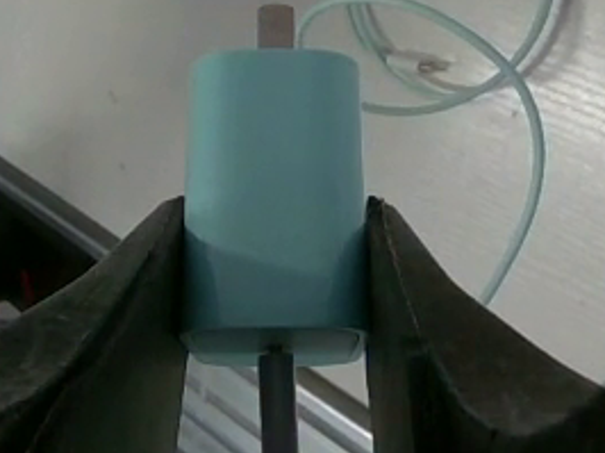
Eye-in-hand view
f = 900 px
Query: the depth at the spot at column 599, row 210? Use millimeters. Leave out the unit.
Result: 323
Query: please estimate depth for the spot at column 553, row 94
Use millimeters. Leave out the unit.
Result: 323
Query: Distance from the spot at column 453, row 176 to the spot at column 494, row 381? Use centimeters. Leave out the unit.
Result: 29.0
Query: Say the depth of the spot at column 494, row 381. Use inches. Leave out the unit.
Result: 3.1
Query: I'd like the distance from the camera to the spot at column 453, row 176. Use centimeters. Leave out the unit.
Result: 36.3
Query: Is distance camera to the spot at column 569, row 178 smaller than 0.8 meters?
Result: Yes.
